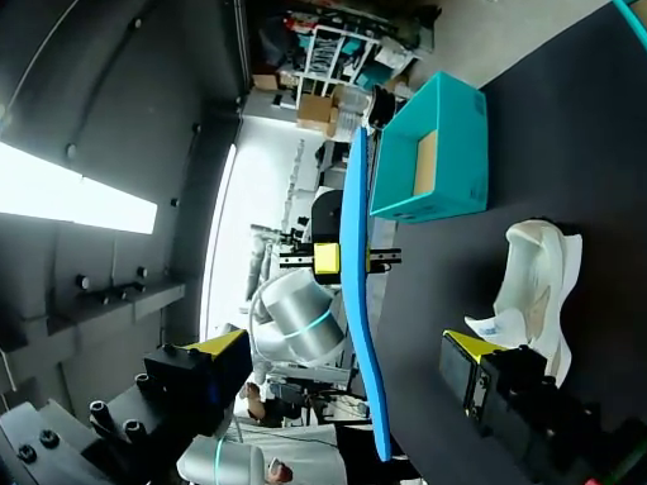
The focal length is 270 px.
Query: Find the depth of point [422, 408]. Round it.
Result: Maybe 21 in.
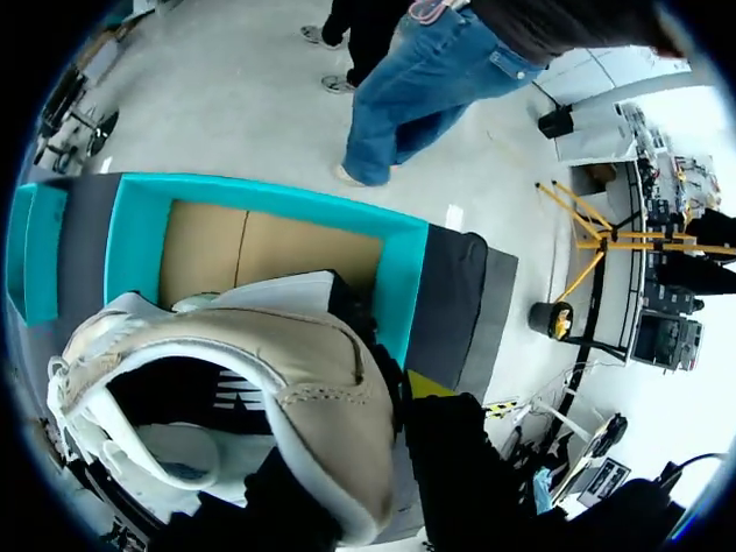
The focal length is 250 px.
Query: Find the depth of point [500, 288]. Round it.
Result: Maybe 18 in.
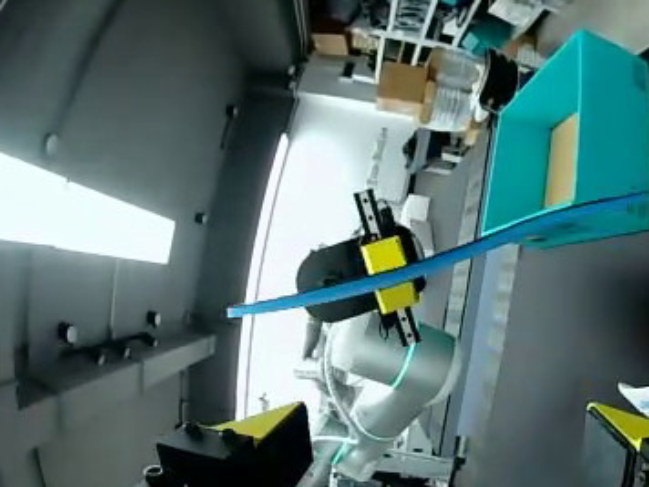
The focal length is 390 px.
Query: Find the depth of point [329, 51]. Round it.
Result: Maybe 189 in.
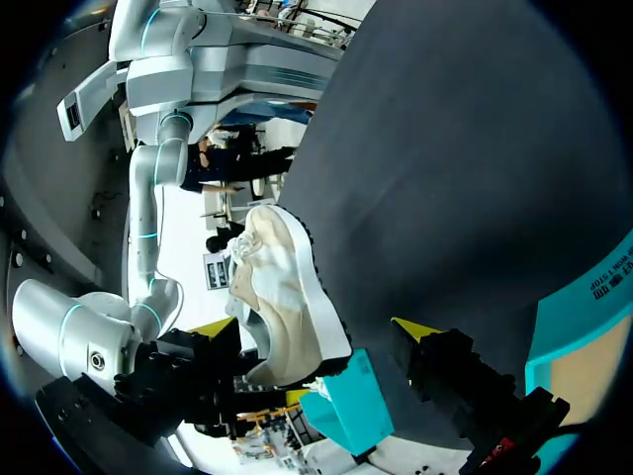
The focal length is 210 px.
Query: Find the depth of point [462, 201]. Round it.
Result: Maybe 10 in.
